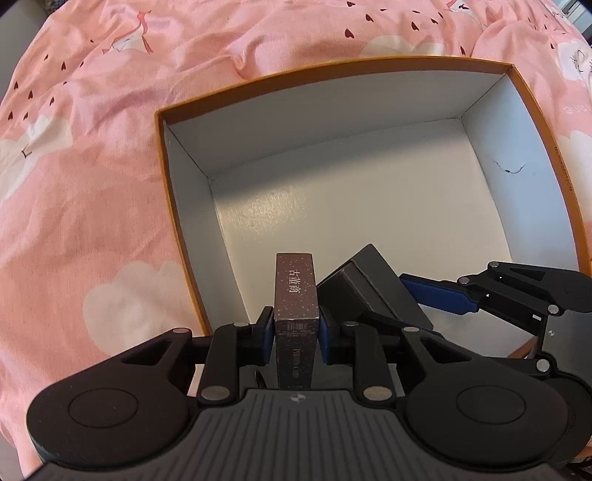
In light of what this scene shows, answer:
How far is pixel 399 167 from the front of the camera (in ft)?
0.85

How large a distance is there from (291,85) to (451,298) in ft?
0.54

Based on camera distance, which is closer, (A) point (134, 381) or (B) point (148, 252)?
(A) point (134, 381)

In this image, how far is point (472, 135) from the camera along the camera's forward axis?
25.8cm

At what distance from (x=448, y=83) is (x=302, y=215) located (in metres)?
0.18

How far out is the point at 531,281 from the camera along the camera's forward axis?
0.406 ft

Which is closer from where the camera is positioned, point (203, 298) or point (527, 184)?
point (203, 298)

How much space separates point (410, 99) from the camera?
0.676 feet

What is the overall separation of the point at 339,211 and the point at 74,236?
0.774ft

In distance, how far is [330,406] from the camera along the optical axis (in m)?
0.06

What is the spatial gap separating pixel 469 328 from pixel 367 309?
6.62 inches

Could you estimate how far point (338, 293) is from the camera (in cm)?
16.7

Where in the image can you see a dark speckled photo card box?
[296,292]

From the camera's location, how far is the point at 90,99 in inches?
7.74

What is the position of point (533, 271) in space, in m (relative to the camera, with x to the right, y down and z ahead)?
(0.152, 0.015, 0.130)

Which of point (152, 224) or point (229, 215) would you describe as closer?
point (152, 224)

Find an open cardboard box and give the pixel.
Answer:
[370, 62]

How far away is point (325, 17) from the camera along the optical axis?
230mm

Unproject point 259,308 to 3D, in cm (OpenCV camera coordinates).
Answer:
(-3.5, 5.5, 24.2)

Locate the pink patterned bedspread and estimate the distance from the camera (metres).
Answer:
[92,184], 0.184 metres

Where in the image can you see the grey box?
(370, 289)
